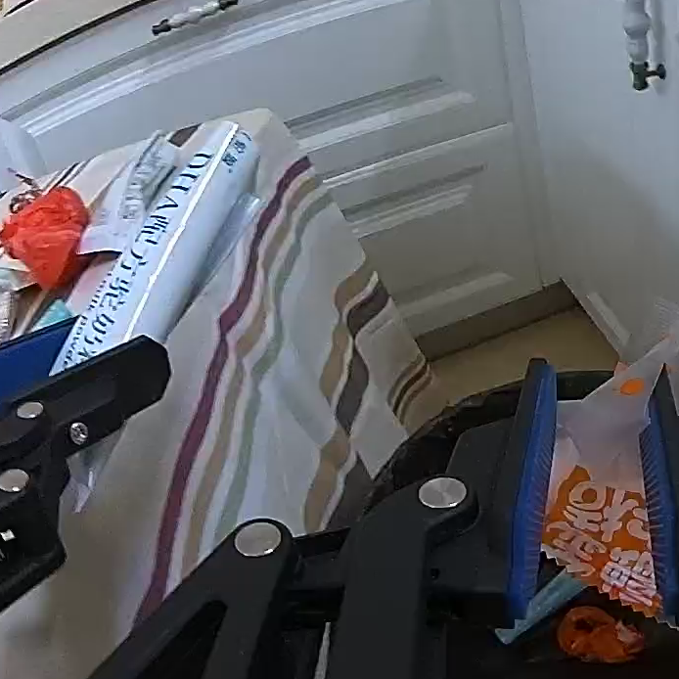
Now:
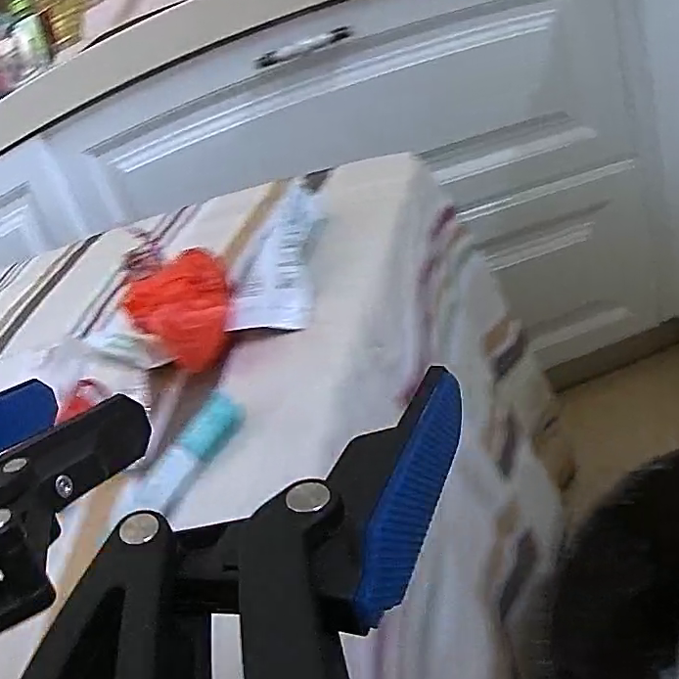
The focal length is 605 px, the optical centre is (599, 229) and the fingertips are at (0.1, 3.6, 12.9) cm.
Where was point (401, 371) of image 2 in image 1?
[225, 298]
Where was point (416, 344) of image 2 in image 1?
[244, 277]
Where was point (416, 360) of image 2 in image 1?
[242, 290]
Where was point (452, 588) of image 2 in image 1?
[264, 503]
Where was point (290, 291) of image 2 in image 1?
[131, 221]
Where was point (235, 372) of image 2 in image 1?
[78, 290]
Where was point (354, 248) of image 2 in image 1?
[199, 189]
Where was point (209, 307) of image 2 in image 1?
[58, 230]
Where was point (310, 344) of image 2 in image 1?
[145, 270]
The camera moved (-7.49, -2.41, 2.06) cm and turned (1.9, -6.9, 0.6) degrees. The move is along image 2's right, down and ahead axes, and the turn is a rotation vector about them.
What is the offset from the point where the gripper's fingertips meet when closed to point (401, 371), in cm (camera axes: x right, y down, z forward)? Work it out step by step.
In image 1: (225, 298)
Lens distortion: too large to triangulate
Depth ≈ 29.4 cm
Right of the camera ≈ -10.2 cm
Down from the camera ≈ 7.3 cm
From the fingertips = (right, down, depth) − fingertips = (-10.2, 7.3, 29.4) − (0.1, 3.6, 12.9) = (-10.3, 3.7, 16.5) cm
Would the fingertips close on that exact spot? no
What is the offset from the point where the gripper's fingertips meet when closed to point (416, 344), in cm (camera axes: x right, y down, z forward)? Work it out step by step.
In image 1: (244, 277)
Lens distortion: too large to triangulate
Depth ≈ 32.4 cm
Right of the camera ≈ -10.3 cm
Down from the camera ≈ 6.5 cm
From the fingertips = (right, down, depth) − fingertips = (-10.3, 6.5, 32.4) − (0.1, 3.6, 12.9) = (-10.4, 2.9, 19.5) cm
Would the fingertips close on that exact spot? no
